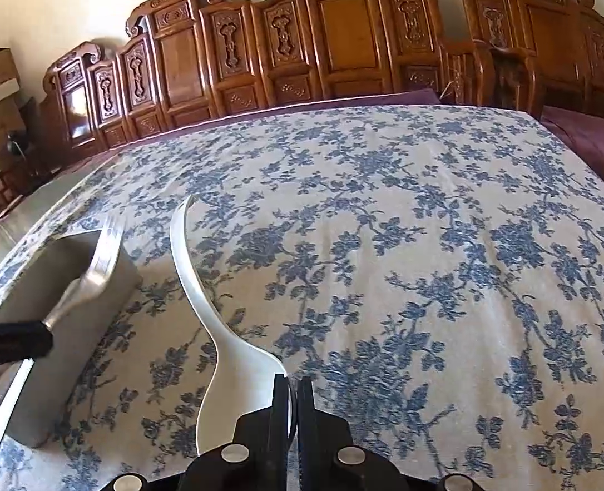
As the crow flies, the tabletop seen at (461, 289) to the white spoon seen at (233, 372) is 0.17 metres.
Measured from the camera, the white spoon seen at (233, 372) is 0.14 metres away.
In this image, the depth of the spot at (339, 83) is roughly 1.19 metres.
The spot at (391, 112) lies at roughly 0.59 metres from the camera.
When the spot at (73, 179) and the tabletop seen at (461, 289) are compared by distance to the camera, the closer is the tabletop seen at (461, 289).
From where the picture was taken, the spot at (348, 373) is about 0.19 metres away.
